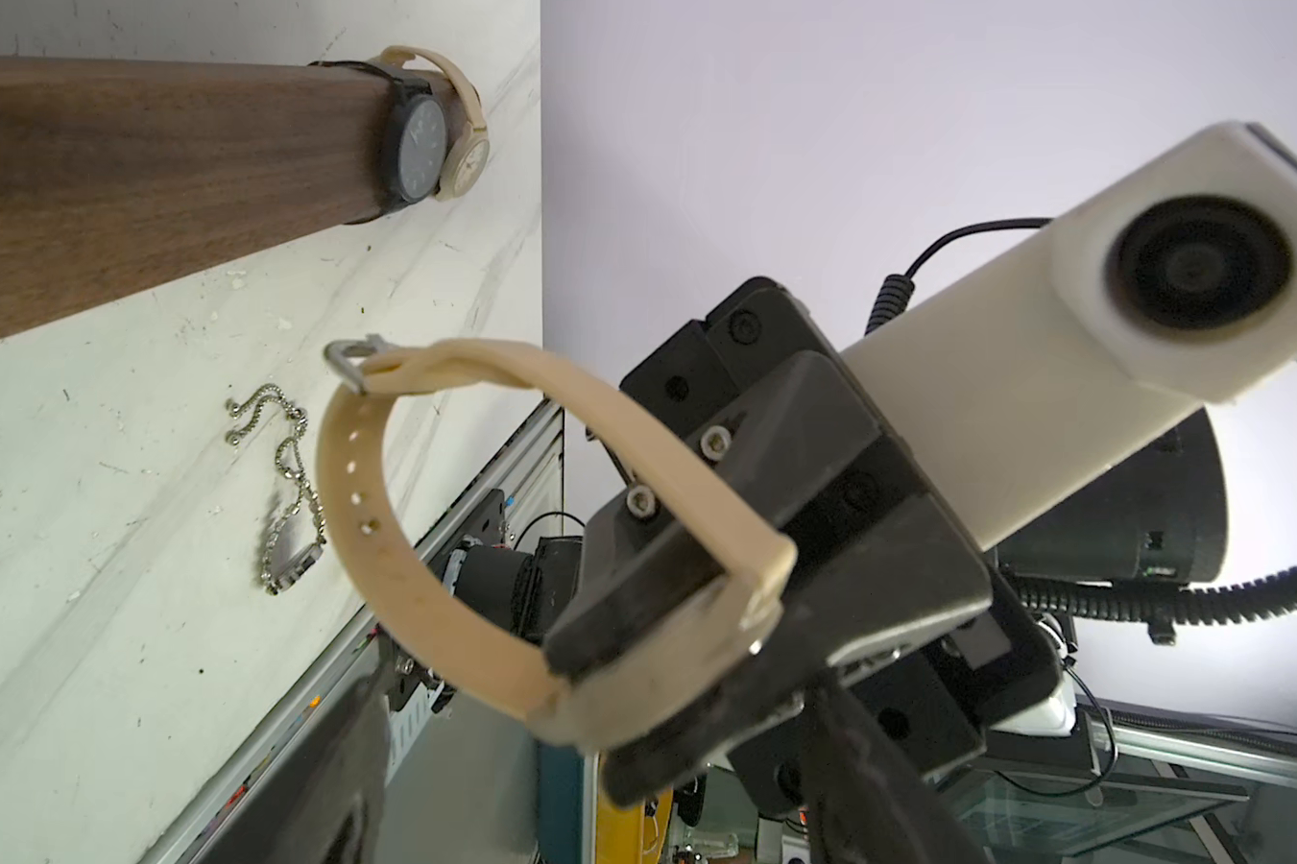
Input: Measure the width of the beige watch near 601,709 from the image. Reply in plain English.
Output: Measured across, the beige watch near 601,709 comes to 6.7 cm.
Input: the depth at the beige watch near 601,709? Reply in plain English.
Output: The z-distance from the camera to the beige watch near 601,709 is 7.7 cm.
